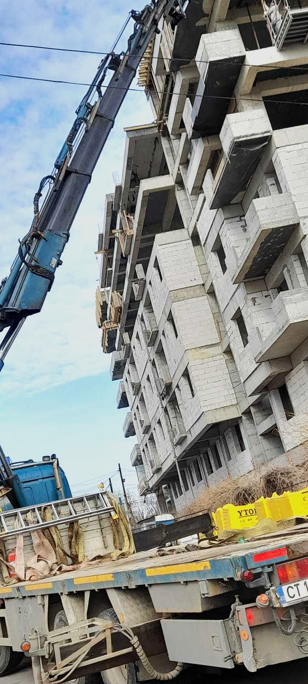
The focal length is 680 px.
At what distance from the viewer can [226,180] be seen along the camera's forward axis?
25219 mm

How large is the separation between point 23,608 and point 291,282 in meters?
17.3

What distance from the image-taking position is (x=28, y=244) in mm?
16176

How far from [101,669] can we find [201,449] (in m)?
34.3

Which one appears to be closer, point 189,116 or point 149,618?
point 149,618

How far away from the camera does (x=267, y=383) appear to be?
88.9 ft

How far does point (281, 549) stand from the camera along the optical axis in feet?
15.5

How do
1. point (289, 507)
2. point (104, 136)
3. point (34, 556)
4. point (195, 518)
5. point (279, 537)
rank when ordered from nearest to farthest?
point (279, 537)
point (289, 507)
point (34, 556)
point (195, 518)
point (104, 136)

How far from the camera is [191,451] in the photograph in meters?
40.2

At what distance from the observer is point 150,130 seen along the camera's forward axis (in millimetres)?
36508

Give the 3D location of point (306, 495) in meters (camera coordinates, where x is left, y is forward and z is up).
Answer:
(-1.86, 8.33, -1.87)

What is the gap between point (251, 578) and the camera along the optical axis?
15.1 feet

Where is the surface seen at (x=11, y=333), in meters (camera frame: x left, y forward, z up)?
(3.28, 15.69, 0.19)

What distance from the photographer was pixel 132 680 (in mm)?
6463

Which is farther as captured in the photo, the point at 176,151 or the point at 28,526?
the point at 176,151

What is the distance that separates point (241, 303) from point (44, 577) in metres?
18.5

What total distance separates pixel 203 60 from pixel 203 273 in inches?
488

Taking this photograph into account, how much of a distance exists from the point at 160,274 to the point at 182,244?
2.10 m

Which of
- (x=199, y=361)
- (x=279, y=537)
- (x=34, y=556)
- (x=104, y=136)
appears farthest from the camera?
(x=199, y=361)

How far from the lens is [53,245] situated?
16237 millimetres

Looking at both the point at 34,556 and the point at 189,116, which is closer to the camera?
the point at 34,556

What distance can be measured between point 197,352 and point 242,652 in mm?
27893

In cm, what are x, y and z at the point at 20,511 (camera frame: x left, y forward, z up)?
(230, 1166, -293)
